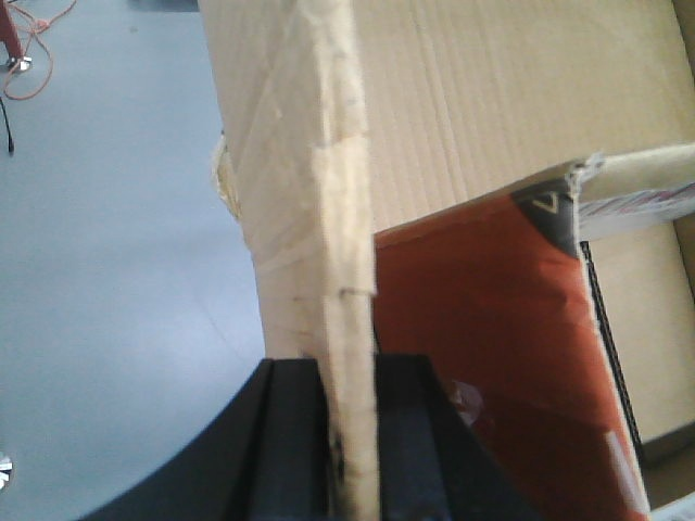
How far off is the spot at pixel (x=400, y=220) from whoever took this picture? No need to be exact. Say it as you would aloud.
Twenty-nine centimetres
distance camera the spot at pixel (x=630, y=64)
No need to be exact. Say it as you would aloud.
Thirty-four centimetres
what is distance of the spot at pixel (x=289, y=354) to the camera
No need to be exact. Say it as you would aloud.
Thirteen centimetres
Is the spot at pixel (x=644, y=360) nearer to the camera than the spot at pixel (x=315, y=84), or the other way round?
The spot at pixel (x=315, y=84)
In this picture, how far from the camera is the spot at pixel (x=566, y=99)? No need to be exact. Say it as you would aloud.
Thirty-three centimetres
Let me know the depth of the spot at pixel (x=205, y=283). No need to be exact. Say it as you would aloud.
One hundred nine centimetres
